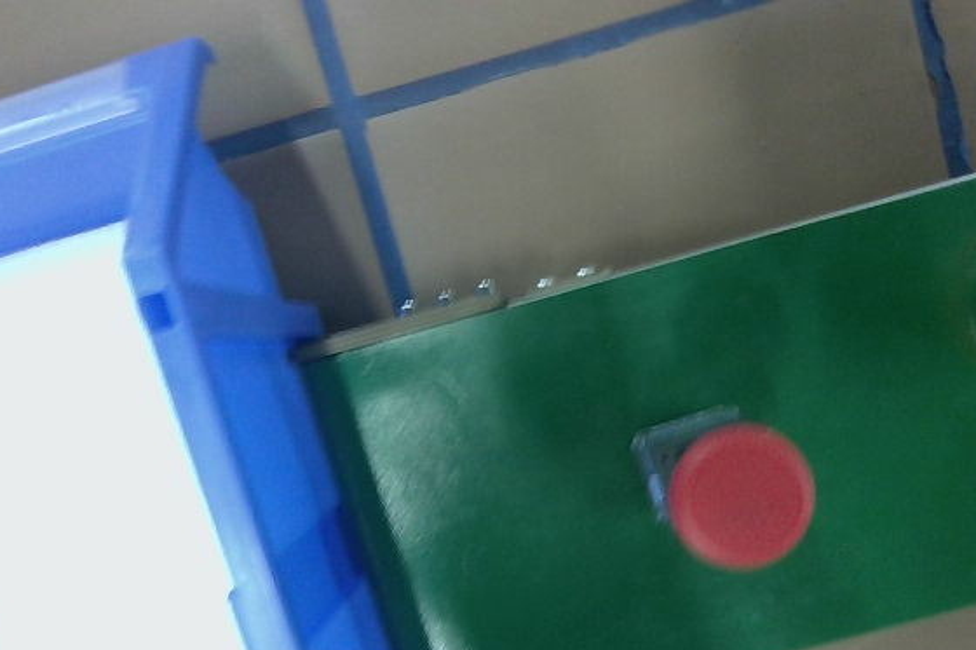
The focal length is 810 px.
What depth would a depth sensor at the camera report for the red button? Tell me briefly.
237 millimeters from the camera.
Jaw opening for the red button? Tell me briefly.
roughly 42 millimeters
